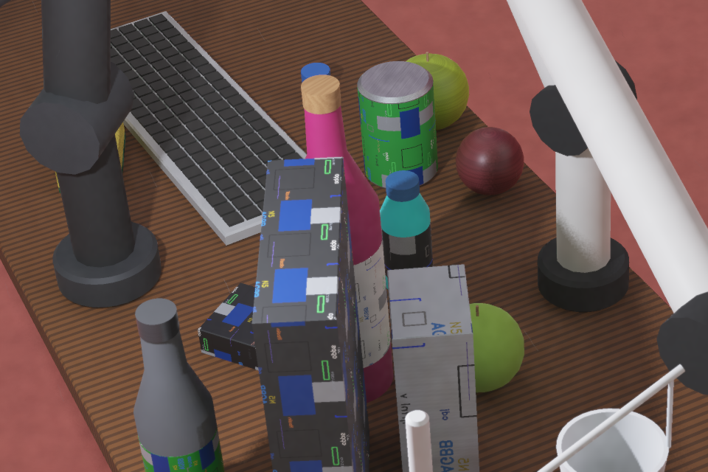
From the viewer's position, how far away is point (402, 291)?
1394mm

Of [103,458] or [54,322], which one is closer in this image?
[54,322]

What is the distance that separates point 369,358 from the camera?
59.93 inches

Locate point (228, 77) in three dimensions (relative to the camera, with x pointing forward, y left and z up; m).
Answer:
(1.962, 0.137, 0.172)

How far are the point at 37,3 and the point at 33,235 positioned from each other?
47.1 cm

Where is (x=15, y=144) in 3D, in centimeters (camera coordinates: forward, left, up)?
(191.4, 35.9, 9.7)

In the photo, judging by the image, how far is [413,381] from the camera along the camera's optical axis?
1.376 m

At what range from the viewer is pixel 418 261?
5.371ft

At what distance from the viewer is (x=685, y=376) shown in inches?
48.91

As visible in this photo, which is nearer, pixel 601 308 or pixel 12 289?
pixel 601 308

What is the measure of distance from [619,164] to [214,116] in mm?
677

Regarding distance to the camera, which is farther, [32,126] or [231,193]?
[231,193]

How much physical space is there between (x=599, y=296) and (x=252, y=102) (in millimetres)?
490

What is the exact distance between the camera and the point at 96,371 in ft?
5.278

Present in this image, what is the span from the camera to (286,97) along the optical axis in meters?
1.947

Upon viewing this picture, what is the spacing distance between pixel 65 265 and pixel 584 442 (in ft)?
2.338

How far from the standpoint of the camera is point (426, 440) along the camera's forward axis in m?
1.035
